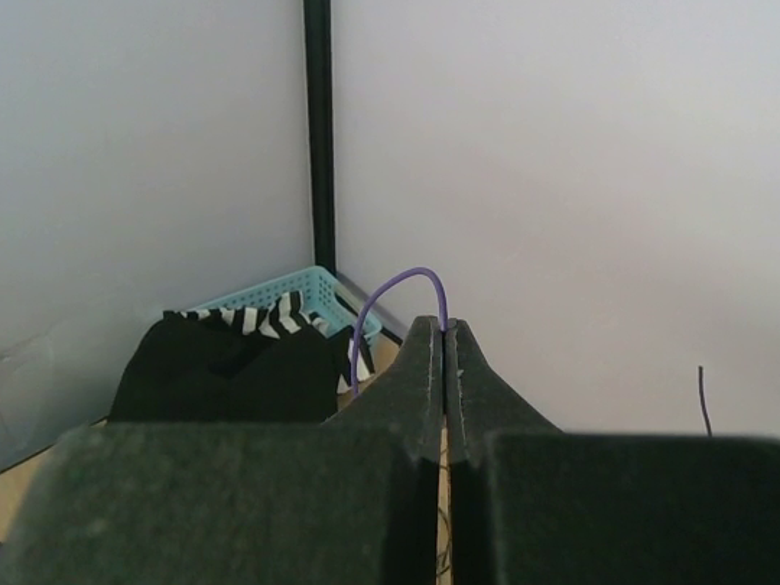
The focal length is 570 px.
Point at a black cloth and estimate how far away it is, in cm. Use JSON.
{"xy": [192, 371], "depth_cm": 73.8}
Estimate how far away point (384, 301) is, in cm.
103.4
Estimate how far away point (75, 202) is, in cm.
71.2
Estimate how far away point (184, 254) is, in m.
0.862
